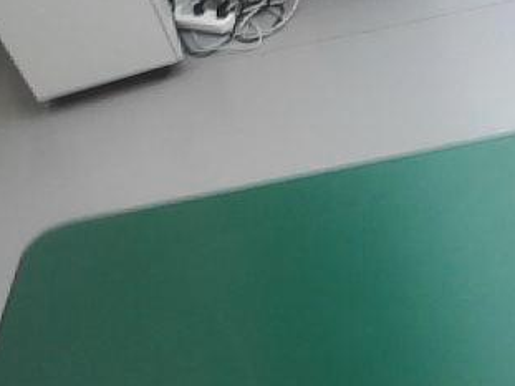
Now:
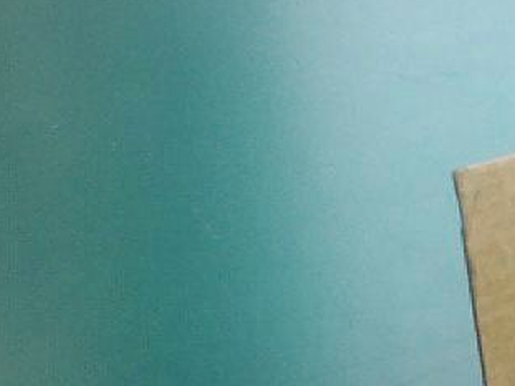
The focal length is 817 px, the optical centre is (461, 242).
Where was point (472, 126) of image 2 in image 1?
out of view
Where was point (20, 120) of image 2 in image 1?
[274, 355]
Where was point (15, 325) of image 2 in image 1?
out of view
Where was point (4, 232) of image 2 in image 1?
out of view
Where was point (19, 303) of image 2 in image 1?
out of view
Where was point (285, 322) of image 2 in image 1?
out of view
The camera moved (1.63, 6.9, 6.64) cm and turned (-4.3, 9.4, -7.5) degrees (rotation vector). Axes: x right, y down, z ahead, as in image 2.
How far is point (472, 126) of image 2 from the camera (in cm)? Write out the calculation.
Same point in image 1: out of view, so can't triangulate
Depth by eye ≈ 40.4 cm
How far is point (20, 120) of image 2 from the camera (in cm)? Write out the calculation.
Same point in image 1: (274, 355)
Lens distortion: too large to triangulate
Depth by eye ≈ 39.1 cm
